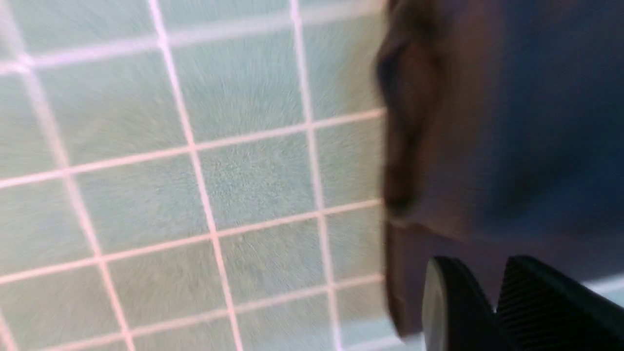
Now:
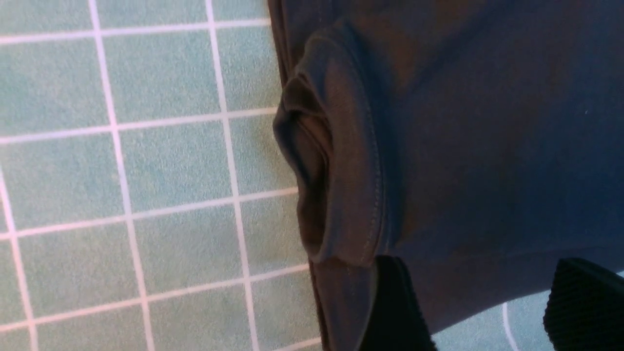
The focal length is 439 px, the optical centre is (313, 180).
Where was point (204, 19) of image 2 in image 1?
[304, 124]
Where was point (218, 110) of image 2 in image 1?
[316, 209]
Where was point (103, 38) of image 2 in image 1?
[202, 152]
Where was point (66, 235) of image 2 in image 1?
[174, 334]
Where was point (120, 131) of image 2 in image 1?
[221, 238]
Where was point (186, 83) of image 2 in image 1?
[285, 187]
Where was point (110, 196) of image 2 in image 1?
[214, 297]
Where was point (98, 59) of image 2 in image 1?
[198, 173]
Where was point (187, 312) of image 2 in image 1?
out of view
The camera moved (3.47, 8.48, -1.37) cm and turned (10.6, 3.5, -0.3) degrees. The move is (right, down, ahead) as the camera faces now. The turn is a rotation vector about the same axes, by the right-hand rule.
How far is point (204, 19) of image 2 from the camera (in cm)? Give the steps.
Match in image 1: (304, 124)
Lens distortion: small
Without the rotation = (304, 124) rotated by (-10.6, -3.5, 0.3) degrees = (277, 205)
Shift in y = 205 - 19 = 186 px
Pixels from centre = 205 - 180 = 25 px
Depth = (focal length · move down - pixels from centre · move ahead) / shift = (439 · 8.48 - 25 · (-1.37)) / 186 = (3722.72 - (-34.25)) / 186 = 3756.97 / 186 = 20.2 cm
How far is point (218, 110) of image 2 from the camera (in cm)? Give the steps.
Match in image 1: (316, 209)
Lens distortion: small
Without the rotation = (316, 209) rotated by (-10.6, -3.5, 0.3) degrees = (288, 293)
Shift in y = 293 - 110 = 183 px
Pixels from centre = 293 - 180 = 113 px
Depth = (focal length · move down - pixels from centre · move ahead) / shift = (439 · 8.48 - 113 · (-1.37)) / 183 = (3722.72 - (-154.81)) / 183 = 3877.53 / 183 = 21.2 cm
